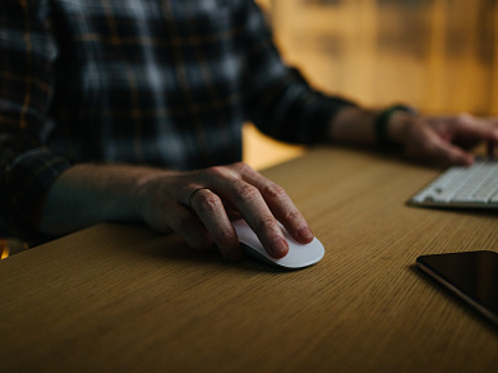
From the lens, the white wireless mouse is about 59.3 centimetres away.
